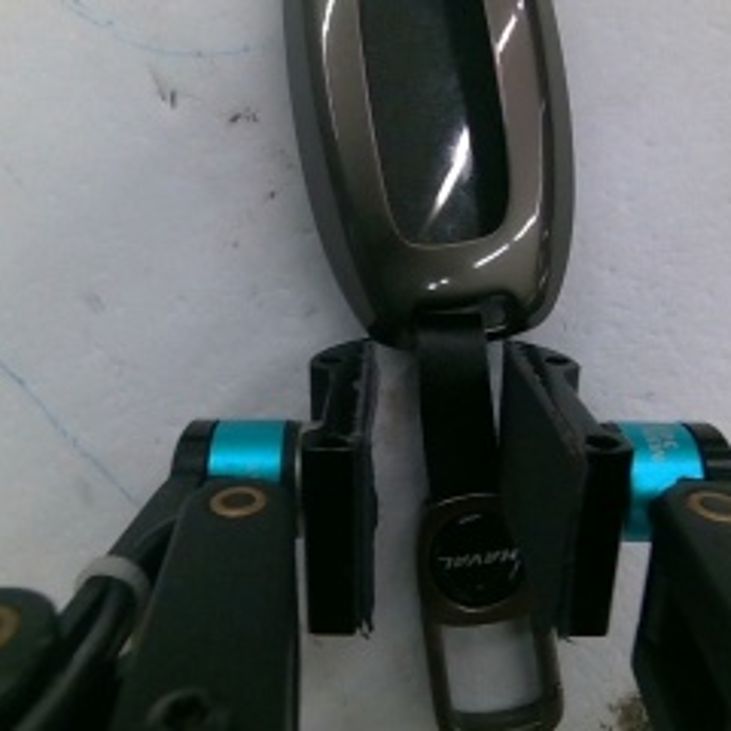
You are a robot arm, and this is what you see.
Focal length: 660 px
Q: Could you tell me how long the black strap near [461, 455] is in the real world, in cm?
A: 2.5
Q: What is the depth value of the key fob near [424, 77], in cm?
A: 9.9
